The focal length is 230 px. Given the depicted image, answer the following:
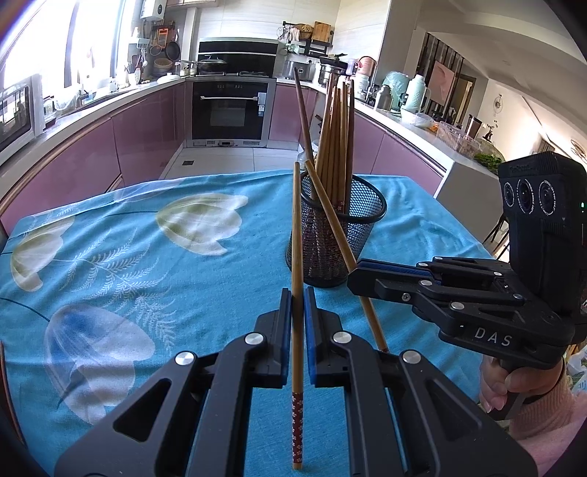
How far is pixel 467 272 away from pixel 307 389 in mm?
153

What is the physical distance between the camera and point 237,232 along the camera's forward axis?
0.279 metres

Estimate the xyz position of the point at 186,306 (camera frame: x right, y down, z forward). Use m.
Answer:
(-0.105, 0.067, 0.192)

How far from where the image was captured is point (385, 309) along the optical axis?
22.7 centimetres

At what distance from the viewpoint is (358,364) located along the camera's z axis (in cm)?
6.4

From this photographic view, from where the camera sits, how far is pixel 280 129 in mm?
2203

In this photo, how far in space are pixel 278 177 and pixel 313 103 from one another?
1.945 meters

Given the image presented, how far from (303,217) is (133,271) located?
0.645 feet

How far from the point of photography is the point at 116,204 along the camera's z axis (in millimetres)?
262

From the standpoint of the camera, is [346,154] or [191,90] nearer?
[346,154]

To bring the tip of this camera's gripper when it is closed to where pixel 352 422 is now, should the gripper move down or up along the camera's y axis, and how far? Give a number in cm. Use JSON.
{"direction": "down", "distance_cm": 1.7}

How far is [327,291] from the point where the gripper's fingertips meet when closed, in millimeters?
114

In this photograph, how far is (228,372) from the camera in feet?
0.199

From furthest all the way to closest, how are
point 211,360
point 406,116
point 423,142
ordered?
point 406,116
point 423,142
point 211,360

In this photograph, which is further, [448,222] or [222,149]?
[222,149]

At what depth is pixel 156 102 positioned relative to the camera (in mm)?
1130

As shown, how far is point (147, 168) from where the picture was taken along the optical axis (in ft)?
3.964

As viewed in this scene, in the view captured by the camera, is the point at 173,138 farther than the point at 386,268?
Yes

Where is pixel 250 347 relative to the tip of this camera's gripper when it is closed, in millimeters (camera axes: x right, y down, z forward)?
(-16, 5, -57)

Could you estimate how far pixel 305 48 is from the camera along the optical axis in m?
1.963

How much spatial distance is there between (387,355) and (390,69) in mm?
1975

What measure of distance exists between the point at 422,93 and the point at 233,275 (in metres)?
1.582

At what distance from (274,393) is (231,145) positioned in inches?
96.06

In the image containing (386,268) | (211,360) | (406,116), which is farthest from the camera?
(406,116)

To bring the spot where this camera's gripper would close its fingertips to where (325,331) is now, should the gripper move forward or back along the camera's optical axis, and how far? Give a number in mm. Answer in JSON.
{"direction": "back", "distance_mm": 44}

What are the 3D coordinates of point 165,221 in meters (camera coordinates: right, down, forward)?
(-0.174, -0.021, 0.266)

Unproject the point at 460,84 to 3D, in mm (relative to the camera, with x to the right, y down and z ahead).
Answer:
(2952, -2737, 2500)
